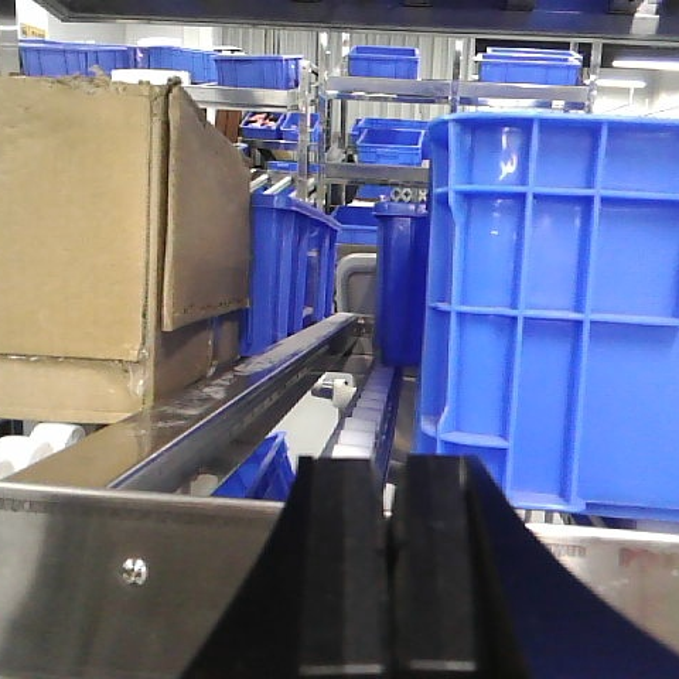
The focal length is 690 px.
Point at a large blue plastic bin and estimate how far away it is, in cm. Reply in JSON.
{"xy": [628, 313], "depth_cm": 30.5}
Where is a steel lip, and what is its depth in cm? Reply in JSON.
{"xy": [61, 552], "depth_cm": 24.2}
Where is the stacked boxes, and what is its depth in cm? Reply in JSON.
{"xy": [61, 225], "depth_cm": 39.4}
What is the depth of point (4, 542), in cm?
24.2
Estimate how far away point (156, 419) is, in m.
0.374
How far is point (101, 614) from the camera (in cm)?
23.7
